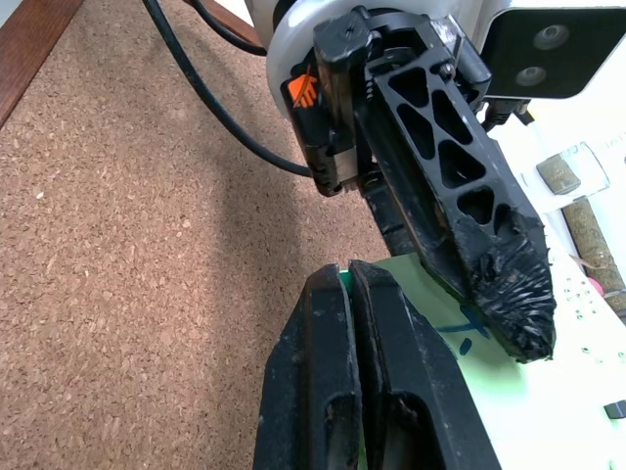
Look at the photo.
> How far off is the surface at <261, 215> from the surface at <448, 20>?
About 131 millimetres.
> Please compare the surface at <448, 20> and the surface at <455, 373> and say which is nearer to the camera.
The surface at <455, 373> is closest.
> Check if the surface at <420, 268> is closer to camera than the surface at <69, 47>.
Yes
